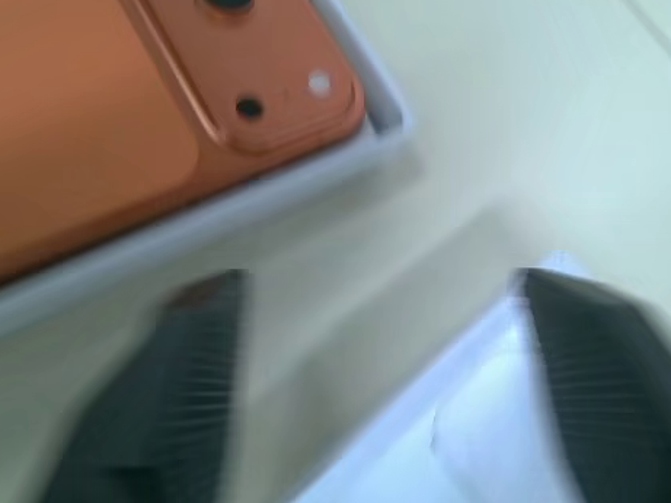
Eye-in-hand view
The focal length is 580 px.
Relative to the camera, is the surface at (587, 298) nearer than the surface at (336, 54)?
Yep.
